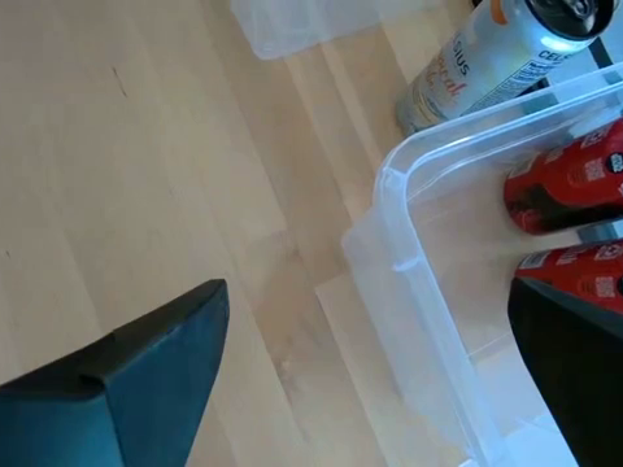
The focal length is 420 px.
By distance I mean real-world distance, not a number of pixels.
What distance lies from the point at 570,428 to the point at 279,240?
24.3cm

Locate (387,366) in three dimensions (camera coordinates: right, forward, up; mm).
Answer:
(57, 309, -99)

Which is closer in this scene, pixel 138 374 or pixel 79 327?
pixel 138 374

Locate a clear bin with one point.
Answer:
[401,175]

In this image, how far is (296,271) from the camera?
0.309 meters

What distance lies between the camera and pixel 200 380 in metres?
0.090

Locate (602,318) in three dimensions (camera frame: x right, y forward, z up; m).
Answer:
(0.058, 0.079, -0.017)

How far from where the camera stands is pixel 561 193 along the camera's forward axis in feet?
0.945

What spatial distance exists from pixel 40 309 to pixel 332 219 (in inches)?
7.96

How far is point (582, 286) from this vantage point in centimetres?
26.5

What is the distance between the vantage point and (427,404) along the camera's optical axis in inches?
12.21

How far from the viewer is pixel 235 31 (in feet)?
1.087

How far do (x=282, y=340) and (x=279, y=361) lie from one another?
0.014 m

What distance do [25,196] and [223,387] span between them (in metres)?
0.181

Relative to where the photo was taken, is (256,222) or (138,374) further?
(256,222)

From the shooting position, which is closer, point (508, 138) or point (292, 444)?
point (508, 138)

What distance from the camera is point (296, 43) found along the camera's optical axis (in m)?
0.339

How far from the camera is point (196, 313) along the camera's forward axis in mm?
86
